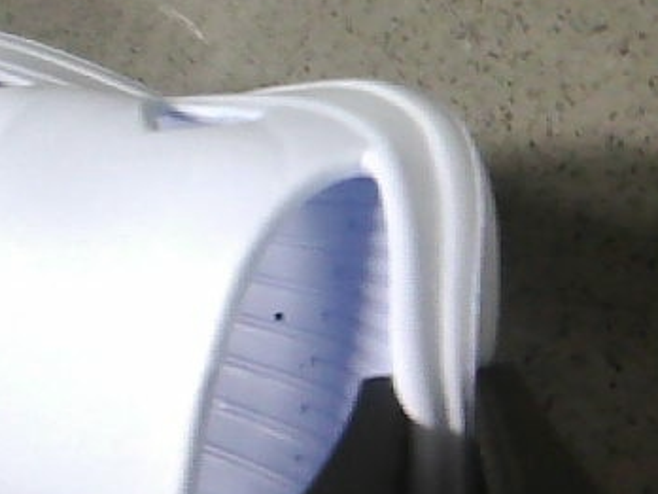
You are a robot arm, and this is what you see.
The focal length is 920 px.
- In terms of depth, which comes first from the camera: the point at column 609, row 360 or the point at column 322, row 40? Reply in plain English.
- The point at column 609, row 360 is nearer.
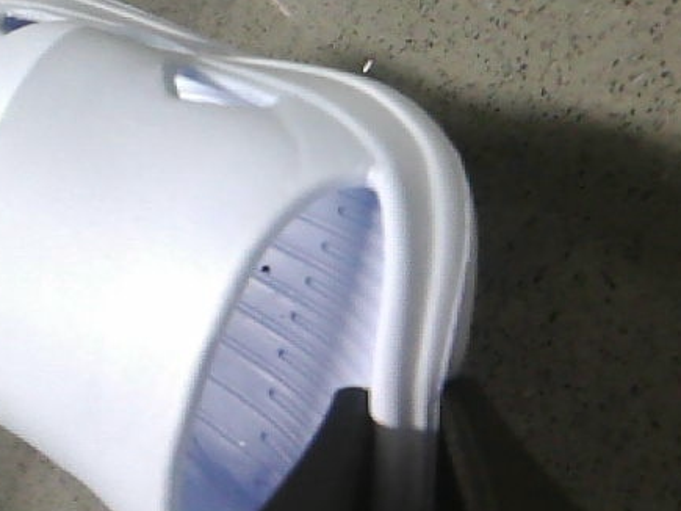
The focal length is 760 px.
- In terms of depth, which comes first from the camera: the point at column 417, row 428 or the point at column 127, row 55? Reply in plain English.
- The point at column 417, row 428 is nearer.
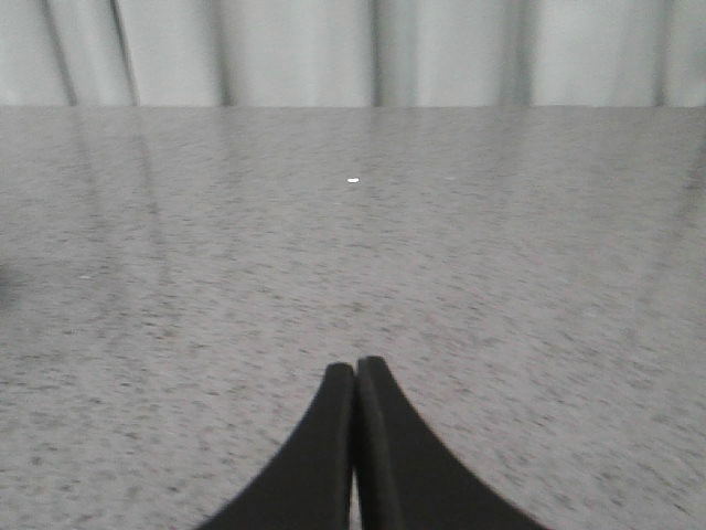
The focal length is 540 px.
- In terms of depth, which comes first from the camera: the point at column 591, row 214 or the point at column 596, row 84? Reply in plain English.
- The point at column 591, row 214 is nearer.
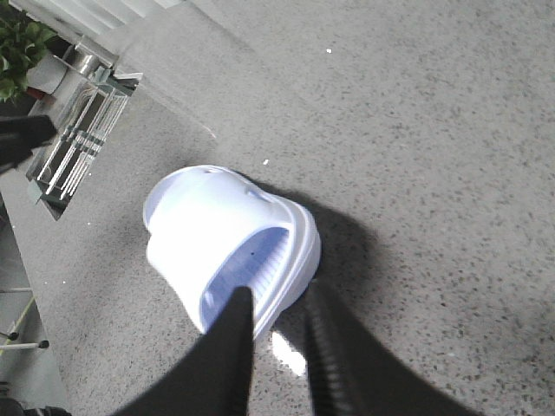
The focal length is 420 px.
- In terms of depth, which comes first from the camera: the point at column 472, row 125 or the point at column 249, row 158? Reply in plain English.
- The point at column 472, row 125 is nearer.
